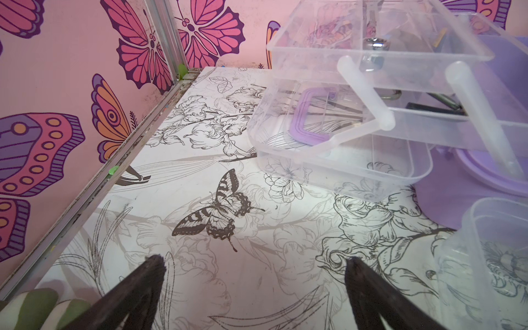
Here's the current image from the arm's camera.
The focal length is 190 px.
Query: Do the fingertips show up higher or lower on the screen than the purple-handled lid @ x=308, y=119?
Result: lower
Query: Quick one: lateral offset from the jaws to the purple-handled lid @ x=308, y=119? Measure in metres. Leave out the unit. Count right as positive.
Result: 0.080
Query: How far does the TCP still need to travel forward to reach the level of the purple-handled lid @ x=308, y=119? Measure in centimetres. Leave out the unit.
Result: 21.4
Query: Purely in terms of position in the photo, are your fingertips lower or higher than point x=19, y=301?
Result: higher
